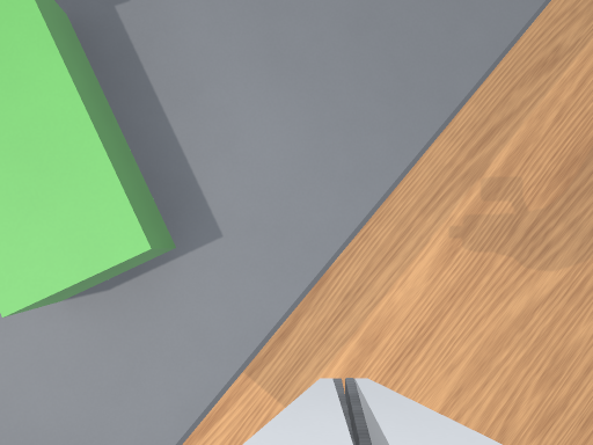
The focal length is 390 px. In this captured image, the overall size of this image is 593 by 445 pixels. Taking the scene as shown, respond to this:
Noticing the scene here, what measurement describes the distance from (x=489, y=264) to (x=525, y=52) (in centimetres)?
49.4

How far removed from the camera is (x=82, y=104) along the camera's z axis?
10.1 centimetres

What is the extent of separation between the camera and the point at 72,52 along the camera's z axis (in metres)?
0.114

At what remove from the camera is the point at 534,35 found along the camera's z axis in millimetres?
904

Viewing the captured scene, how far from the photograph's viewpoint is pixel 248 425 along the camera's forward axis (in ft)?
2.646

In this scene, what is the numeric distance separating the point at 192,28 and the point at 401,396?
0.128 meters

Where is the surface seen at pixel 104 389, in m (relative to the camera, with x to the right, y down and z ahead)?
(-0.061, 0.053, 0.125)

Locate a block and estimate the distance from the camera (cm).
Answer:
(63,168), 10.0 cm

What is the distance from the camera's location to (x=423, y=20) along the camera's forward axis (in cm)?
14.0

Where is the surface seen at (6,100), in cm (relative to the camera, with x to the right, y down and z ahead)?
(-7.4, -3.1, 10.0)

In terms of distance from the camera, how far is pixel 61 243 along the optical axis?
0.099 metres

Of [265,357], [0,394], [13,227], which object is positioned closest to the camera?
[13,227]

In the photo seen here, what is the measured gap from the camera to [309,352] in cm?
82.4

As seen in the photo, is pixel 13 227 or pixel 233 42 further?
pixel 233 42

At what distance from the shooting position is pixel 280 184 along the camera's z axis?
13.3cm

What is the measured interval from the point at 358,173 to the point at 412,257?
0.760 metres

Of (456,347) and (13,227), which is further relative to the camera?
(456,347)

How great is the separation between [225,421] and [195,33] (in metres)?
0.826
